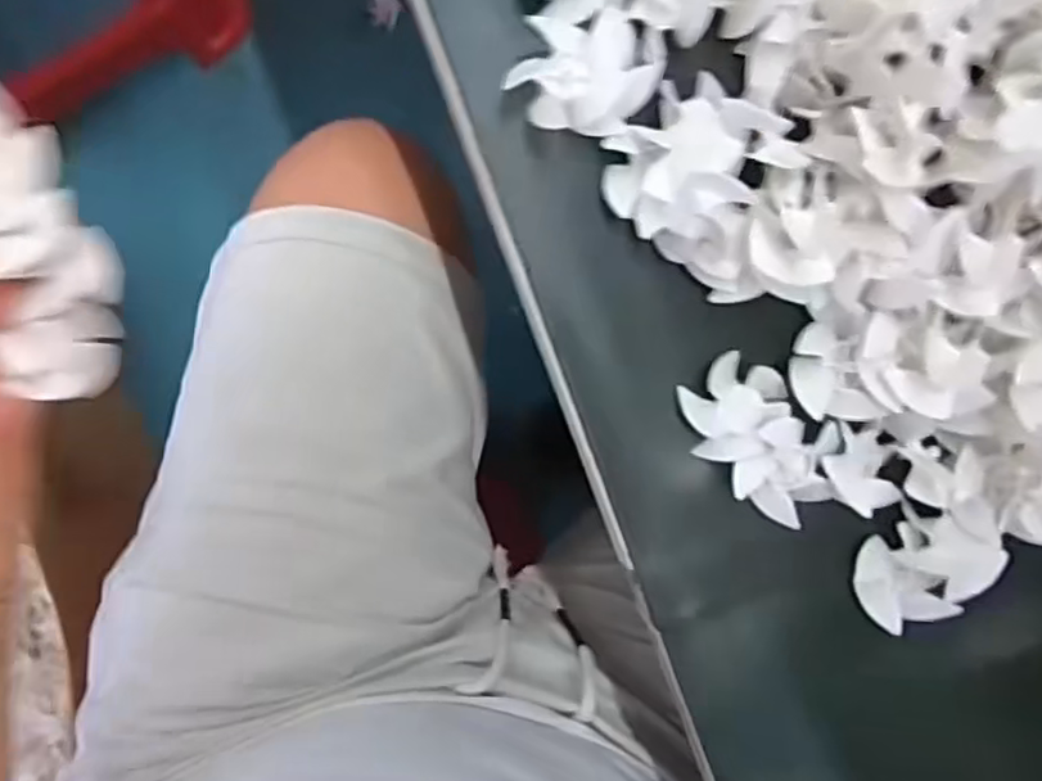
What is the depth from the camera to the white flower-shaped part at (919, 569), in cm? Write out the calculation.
Opposite edges: (854, 565), (1006, 564)
True size across the line of sight ≈ 6.0 cm
Size in pixels = √((1006 − 854)² + (565 − 564)²) = 152 px
Focal length ≈ 810 px
Distance = focal length × true size ÷ size in pixels = 810 × 6.0 ÷ 152 = 32.0 cm
